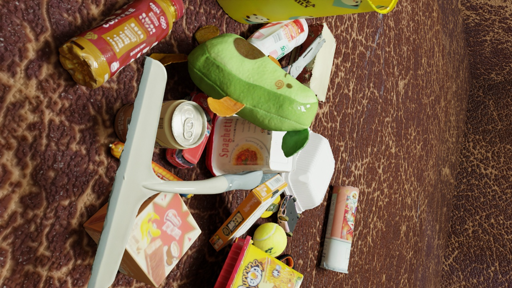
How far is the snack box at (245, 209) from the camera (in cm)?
59.8
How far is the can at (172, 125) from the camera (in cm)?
45.9
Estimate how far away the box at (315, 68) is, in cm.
80.5
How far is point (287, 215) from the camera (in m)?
0.745
